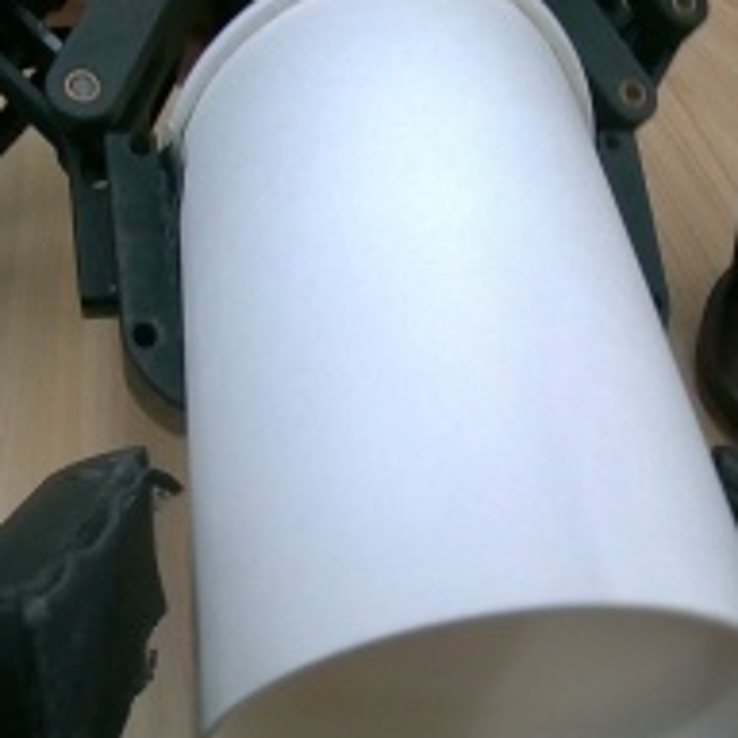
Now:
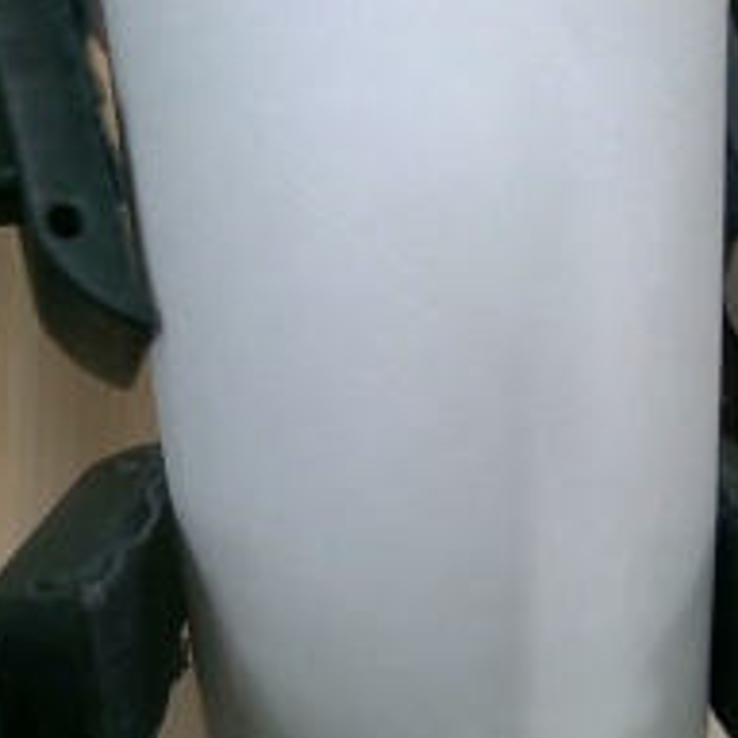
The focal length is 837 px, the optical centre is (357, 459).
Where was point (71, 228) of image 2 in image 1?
moved
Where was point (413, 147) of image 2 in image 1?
[487, 217]
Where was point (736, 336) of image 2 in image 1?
out of view
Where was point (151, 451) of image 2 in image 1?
on the gripper
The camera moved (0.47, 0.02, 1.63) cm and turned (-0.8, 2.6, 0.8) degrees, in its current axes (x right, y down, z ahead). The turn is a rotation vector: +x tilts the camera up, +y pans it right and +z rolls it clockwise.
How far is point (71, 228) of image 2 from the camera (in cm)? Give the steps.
Same point in image 1: it moved, so can't triangulate
Depth: about 9.7 cm
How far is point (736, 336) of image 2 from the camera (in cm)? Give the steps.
Same point in image 1: out of view, so can't triangulate
Depth: about 23.9 cm
